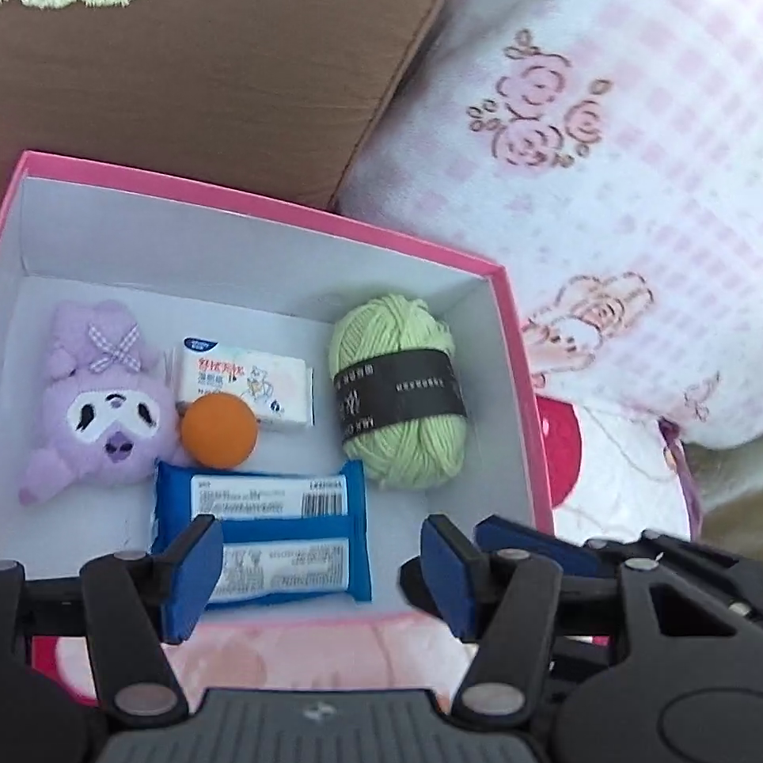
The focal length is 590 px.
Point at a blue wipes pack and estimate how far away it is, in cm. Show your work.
Pixel: (294, 536)
Endpoints: (261, 473), (262, 604)
Size in pixels = sqrt((262 - 261)^2 + (604 - 473)^2) = 131 px
True size: about 7.2 cm
Depth = focal length * true size / size in pixels = 590 * 7.2 / 131 = 32.4 cm
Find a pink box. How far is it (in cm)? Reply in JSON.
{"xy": [202, 260], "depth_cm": 33.0}
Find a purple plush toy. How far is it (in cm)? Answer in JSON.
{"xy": [110, 418], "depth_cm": 28.3}
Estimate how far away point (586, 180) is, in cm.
30.6
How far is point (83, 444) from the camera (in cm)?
27.4
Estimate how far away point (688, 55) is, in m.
0.234
